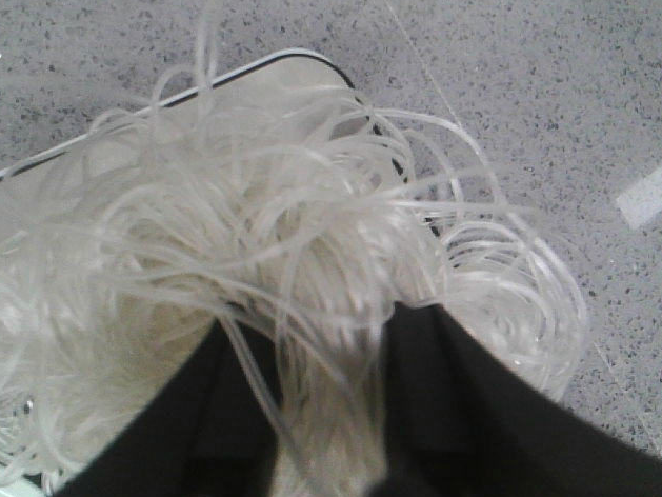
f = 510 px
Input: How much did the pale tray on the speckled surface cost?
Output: The photo can't tell us what the tray cost.
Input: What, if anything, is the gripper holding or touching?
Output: A bunch of pale, translucent strands
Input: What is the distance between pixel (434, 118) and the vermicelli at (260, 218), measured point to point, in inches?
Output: 5.3 inches
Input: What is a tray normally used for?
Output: Holding or carrying things
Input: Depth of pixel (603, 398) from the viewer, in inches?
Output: 9.0 inches
